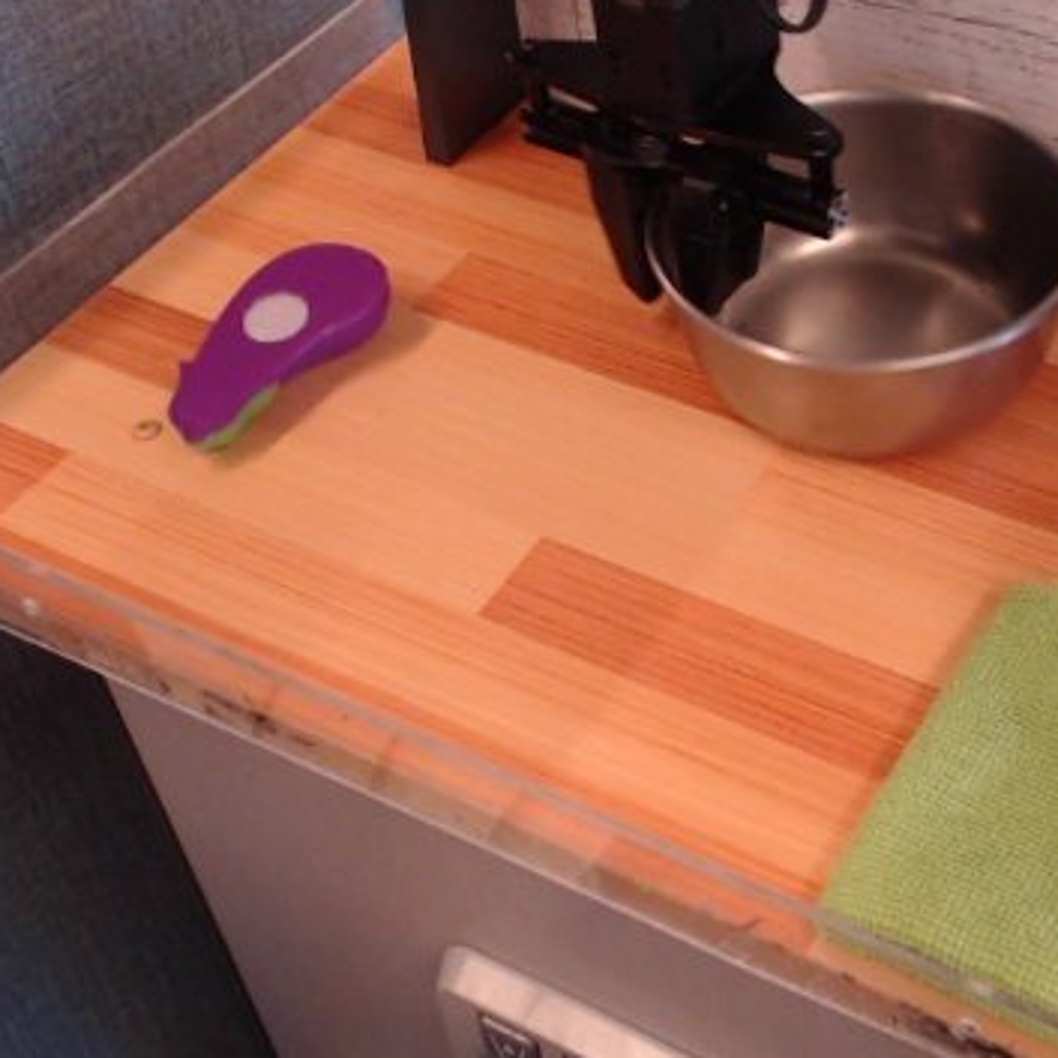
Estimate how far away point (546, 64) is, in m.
0.49
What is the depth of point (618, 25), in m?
0.46
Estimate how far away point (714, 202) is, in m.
0.48
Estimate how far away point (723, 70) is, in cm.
47.5
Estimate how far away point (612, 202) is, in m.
0.50
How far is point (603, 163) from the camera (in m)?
0.49
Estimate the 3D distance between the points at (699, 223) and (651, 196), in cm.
3.4
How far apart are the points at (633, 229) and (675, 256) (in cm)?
2.7
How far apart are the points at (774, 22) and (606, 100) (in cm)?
5.0
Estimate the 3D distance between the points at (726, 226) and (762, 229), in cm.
2.6
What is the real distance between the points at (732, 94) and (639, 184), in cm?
4.1
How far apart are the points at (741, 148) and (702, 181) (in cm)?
1.4
